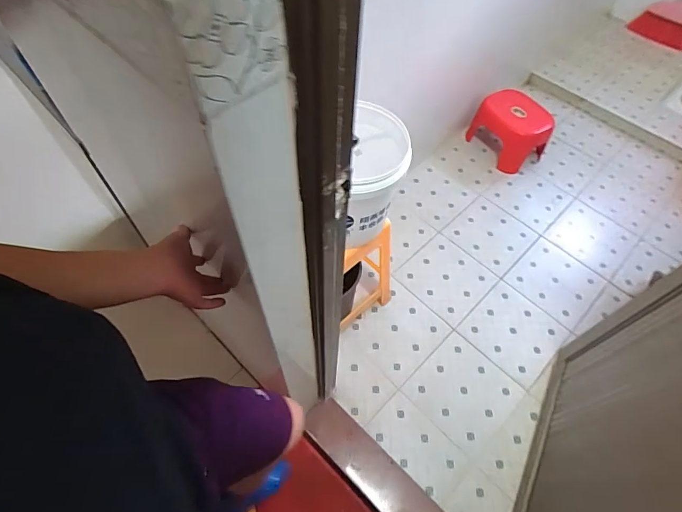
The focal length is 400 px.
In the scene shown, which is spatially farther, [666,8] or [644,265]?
[666,8]

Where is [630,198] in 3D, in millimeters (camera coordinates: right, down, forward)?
(1141, -227, 1590)

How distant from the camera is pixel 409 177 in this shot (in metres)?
1.644

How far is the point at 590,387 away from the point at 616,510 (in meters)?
0.342

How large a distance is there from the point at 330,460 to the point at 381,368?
0.300 m

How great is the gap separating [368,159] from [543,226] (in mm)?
880

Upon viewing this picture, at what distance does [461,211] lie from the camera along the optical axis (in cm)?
154.6

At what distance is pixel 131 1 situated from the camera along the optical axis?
25.1 cm

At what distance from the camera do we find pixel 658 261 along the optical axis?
1.449 m

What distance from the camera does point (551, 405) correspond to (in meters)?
1.168

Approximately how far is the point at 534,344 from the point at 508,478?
416mm

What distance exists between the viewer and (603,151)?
1.715 meters

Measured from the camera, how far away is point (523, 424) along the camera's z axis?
1174 mm

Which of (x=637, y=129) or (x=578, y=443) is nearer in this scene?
(x=578, y=443)

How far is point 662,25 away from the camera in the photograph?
6.090 ft

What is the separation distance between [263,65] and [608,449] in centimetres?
96.5

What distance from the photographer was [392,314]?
134.4 centimetres

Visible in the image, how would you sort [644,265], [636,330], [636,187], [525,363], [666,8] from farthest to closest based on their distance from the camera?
[666,8] → [636,187] → [644,265] → [525,363] → [636,330]

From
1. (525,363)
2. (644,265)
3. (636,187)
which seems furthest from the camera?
(636,187)

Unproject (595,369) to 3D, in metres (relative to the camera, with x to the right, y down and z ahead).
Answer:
(0.647, 0.289, 1.024)

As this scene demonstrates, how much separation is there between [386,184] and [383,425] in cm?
73.0

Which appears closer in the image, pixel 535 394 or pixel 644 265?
pixel 535 394

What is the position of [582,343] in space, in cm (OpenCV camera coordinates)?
(67.9, 24.6, 113.2)
